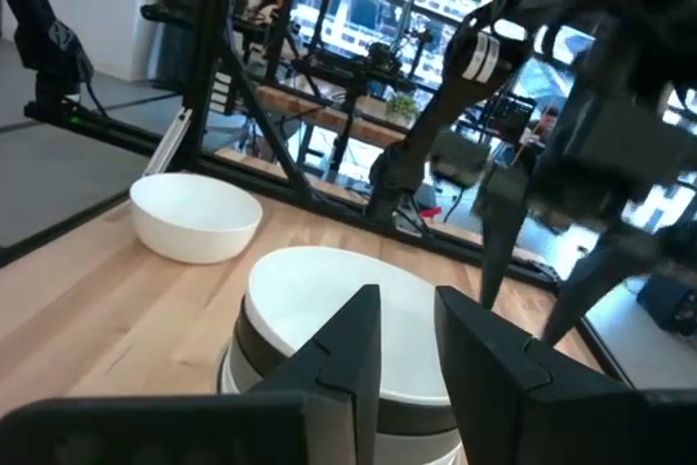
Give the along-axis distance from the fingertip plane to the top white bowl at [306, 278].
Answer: Depth-wise, along the approach, the top white bowl at [306, 278] lies in front of the fingers by 12.0 centimetres.
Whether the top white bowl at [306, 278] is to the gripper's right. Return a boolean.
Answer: False
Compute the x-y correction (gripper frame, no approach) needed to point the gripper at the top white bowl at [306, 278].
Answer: In the gripper's frame, pointing the fingers straight at the top white bowl at [306, 278] calls for a shift of 5.1 centimetres to the left and 5.5 centimetres down.
